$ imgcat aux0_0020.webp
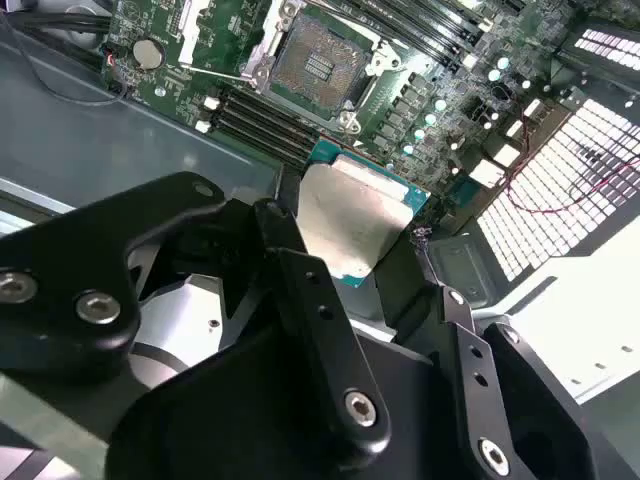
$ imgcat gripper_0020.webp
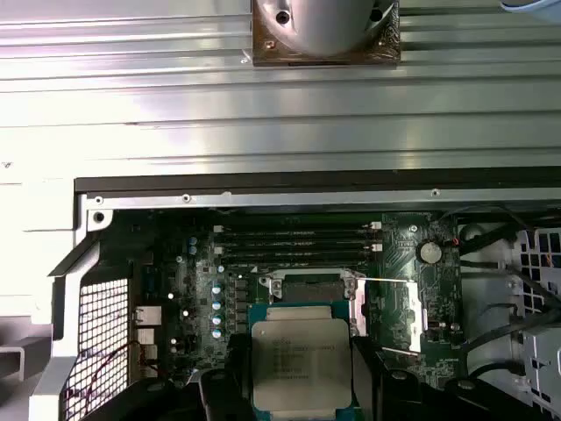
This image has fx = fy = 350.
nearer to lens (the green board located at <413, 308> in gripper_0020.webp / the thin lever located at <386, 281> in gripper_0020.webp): the green board
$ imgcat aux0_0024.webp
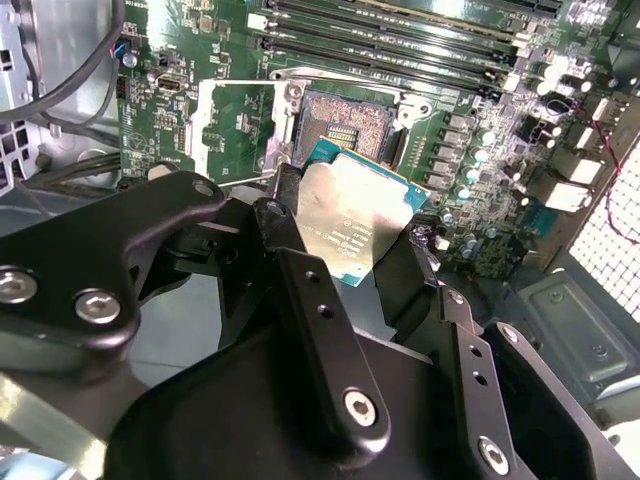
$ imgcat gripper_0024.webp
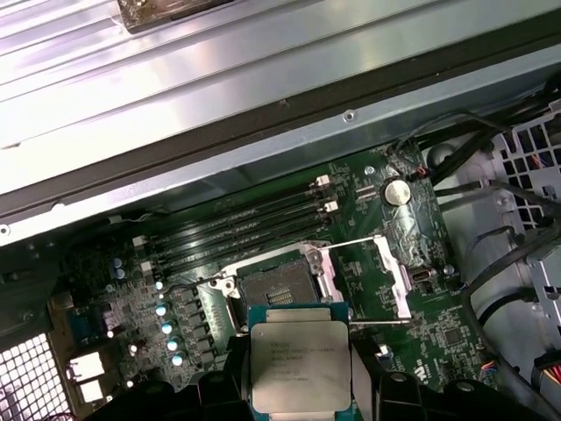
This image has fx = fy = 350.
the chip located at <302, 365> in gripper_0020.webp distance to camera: 147 mm
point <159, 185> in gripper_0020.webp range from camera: 193 mm
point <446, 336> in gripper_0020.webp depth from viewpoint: 327 mm
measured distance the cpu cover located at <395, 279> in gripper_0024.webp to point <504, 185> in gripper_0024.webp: 134 mm
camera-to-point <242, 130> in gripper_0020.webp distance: 374 mm
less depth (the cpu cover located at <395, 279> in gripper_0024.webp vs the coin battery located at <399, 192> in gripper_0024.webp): the cpu cover
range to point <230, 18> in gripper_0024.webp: 303 mm
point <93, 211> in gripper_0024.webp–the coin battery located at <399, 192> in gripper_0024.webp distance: 217 mm
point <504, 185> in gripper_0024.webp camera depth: 277 mm
